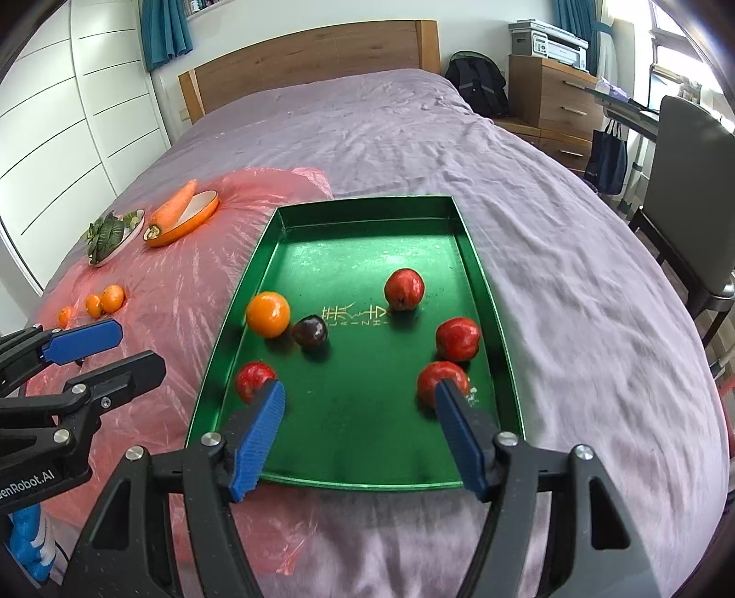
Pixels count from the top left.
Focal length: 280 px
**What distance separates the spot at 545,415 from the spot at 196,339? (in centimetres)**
30.3 centimetres

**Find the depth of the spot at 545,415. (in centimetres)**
15.8 centimetres

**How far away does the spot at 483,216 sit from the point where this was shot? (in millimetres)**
319 millimetres

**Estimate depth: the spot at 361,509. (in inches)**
5.6 inches

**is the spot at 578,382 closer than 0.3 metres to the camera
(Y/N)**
Y

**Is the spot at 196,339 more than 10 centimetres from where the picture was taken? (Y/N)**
Y

